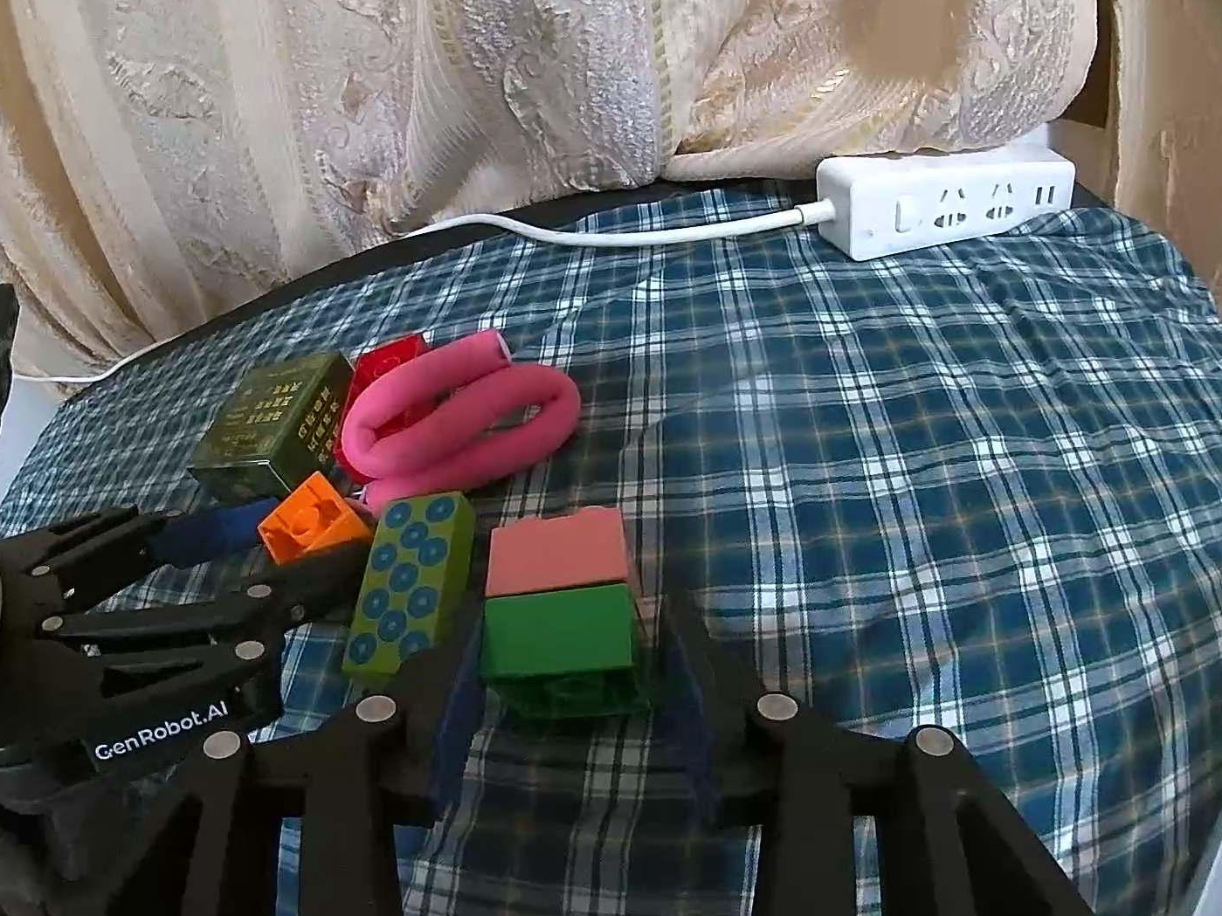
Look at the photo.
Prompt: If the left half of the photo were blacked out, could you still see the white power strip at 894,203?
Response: Yes.

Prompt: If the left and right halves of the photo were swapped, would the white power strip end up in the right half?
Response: No.

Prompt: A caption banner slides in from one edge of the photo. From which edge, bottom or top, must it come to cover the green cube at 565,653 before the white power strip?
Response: Bottom.

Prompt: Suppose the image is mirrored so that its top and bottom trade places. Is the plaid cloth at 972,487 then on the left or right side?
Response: Right.

